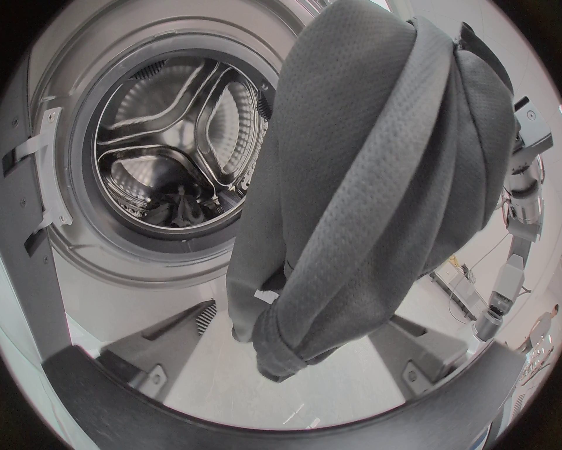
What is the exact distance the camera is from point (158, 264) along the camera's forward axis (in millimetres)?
199

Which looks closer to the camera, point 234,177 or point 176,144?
point 176,144

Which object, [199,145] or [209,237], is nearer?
[209,237]

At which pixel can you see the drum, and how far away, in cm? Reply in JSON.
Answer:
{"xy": [169, 136], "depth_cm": 30.1}

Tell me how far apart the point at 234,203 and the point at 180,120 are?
27.0cm

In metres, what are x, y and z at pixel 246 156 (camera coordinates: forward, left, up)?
(0.496, 0.120, 0.237)

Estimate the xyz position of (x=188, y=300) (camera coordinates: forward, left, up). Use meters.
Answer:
(0.295, 0.214, -0.175)

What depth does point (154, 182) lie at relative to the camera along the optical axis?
1.184ft

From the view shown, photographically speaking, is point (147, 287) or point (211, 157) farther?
point (211, 157)

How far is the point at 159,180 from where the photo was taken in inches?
14.56

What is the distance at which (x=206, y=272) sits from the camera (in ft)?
0.930

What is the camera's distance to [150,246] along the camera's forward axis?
19.2cm

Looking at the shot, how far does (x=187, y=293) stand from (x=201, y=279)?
5.3 cm

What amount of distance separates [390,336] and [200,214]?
38.1 cm

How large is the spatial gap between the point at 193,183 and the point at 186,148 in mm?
126

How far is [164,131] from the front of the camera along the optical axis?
28.4 centimetres

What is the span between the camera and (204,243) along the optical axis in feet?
0.884

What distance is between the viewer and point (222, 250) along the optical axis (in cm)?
27.3
